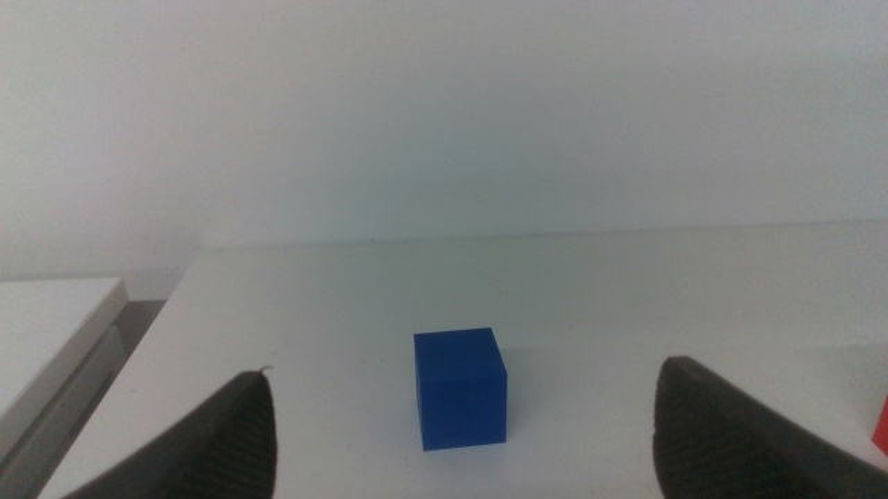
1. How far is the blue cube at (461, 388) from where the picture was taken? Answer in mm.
355 millimetres.
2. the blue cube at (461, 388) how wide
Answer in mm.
50 millimetres.
